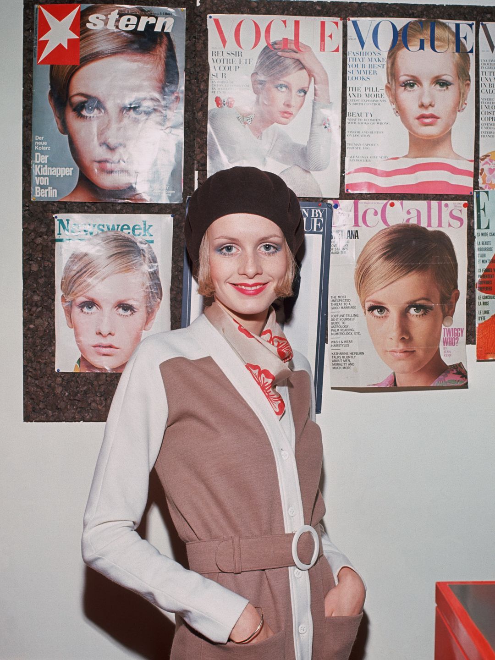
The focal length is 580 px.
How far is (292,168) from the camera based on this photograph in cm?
150

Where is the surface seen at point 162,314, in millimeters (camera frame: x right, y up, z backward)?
(-219, 39, -1502)

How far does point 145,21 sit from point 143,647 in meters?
1.60

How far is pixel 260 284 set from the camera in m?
1.17

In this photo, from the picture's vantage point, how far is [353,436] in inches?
60.4

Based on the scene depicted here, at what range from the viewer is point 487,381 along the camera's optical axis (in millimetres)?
1561

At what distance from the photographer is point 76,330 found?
150 cm

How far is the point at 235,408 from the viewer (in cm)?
110

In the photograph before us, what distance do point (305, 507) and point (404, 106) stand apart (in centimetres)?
104

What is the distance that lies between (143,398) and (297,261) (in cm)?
62

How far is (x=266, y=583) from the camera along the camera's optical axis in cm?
106

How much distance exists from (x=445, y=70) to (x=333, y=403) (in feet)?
2.98

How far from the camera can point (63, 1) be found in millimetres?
1465

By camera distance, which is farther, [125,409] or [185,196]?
[185,196]

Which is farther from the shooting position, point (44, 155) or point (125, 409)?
point (44, 155)

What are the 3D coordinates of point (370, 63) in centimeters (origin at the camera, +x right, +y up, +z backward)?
(32, 68, -150)

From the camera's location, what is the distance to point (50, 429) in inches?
59.2

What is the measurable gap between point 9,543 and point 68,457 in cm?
27

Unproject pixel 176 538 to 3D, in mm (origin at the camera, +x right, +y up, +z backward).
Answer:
(-184, -539, -1509)

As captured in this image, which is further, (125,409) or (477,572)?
(477,572)

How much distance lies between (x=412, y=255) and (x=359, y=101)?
42cm
